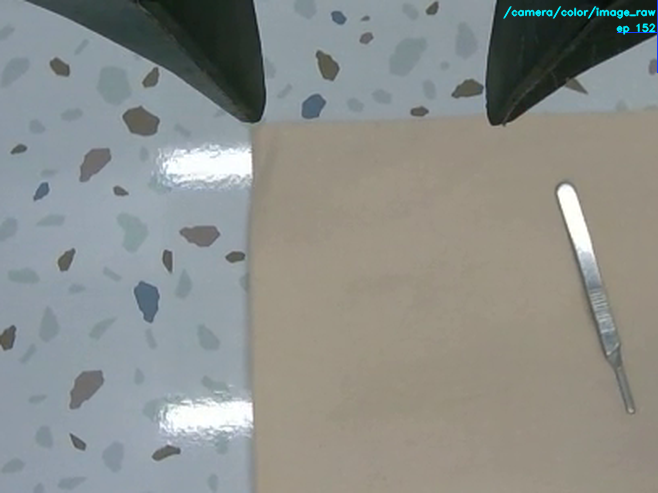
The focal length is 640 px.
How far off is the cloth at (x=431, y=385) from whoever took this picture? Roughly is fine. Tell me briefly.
That's 336 mm.

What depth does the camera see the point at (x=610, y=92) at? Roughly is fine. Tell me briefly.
353 mm from the camera.

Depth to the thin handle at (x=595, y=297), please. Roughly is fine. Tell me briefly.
Close to 337 mm.

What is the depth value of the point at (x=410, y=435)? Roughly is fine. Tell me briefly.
334 mm from the camera.

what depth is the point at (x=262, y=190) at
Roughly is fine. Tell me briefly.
Depth: 351 mm.

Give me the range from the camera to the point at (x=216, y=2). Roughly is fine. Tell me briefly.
Close to 103 mm.

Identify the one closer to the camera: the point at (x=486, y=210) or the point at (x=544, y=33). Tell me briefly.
The point at (x=544, y=33) is in front.

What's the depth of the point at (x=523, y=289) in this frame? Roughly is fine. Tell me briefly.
Somewhere near 339 mm.

